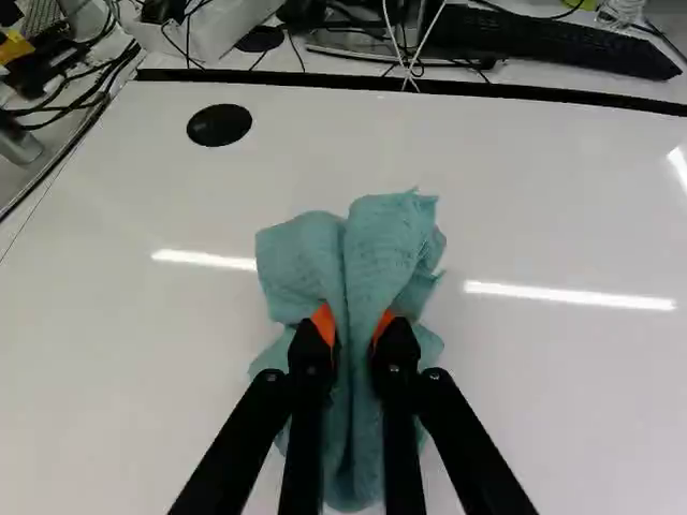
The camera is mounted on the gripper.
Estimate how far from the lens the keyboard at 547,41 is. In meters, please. Looks like 0.393 meters.
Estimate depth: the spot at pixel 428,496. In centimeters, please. Maybe 18.4 centimeters.
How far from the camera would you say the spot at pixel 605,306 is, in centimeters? The depth is 24.5 centimeters.
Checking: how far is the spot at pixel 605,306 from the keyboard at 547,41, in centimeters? About 43.0 centimeters.
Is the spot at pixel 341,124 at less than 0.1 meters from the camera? No.
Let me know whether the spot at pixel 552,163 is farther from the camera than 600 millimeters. No.
